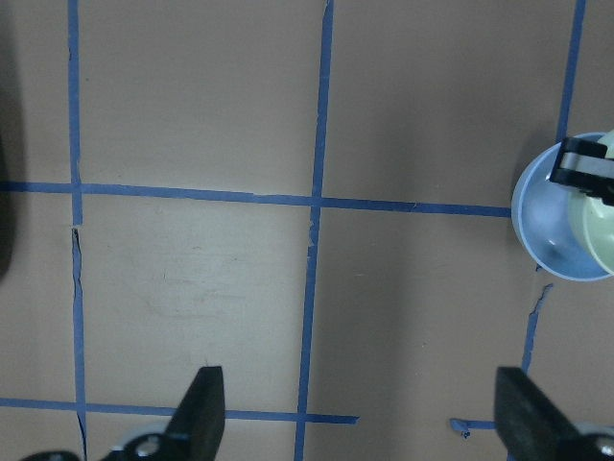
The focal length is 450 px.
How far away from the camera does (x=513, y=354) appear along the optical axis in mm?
492

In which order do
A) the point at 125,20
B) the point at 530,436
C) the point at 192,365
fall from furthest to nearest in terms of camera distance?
the point at 192,365 > the point at 125,20 > the point at 530,436

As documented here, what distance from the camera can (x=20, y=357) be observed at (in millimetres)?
484

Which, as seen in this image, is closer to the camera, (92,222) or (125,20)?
(125,20)

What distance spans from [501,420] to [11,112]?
1.623 ft

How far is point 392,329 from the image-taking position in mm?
484

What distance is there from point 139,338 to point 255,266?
5.87 inches

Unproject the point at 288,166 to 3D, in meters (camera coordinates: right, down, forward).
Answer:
(-0.027, -0.063, 0.451)

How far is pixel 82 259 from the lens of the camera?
464 mm

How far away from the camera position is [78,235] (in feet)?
1.509

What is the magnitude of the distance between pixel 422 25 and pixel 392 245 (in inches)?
8.48

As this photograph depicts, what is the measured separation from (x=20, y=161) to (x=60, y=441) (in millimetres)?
311

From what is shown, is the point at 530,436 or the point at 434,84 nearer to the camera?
the point at 530,436

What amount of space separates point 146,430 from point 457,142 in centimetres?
45.6

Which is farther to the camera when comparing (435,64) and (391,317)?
(391,317)

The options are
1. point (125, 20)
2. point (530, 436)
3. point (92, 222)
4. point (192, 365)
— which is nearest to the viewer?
point (530, 436)

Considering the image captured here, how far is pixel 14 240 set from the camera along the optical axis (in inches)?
18.09

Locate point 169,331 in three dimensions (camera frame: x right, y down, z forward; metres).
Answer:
(-0.155, 0.110, 0.479)

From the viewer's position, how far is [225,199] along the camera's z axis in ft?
1.492

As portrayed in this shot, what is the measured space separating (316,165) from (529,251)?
217 mm

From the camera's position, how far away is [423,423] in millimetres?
506

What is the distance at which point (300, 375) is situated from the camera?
0.492 metres

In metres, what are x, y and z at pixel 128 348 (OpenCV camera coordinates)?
(-0.201, 0.128, 0.483)
